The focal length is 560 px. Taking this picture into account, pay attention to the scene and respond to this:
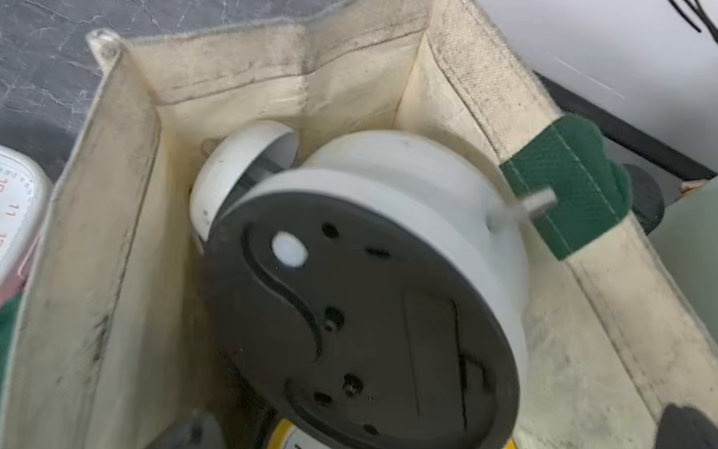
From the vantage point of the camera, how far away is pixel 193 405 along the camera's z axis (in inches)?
9.57

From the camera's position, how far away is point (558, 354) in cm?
21.1

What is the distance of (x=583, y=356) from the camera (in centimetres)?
20.2

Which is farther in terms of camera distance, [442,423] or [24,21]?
[24,21]

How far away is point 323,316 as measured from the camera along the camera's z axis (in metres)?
0.194

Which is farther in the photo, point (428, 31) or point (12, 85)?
point (12, 85)

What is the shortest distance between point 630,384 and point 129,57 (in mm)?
185

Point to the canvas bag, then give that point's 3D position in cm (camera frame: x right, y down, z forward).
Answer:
(347, 55), at (-0.3, -5.8, 19.9)

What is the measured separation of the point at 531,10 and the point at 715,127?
0.190m

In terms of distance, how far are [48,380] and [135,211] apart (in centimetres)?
4.6

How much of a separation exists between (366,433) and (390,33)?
13.6cm

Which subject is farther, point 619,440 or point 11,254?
point 11,254

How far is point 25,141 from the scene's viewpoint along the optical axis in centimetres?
39.8

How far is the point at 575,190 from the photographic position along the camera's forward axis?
18.1cm

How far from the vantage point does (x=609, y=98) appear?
18.70 inches

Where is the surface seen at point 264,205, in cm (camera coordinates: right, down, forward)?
(-2.8, -0.7, 18.0)

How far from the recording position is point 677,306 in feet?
0.550

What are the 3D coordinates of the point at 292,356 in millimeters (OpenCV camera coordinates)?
(-21, 41, 209)
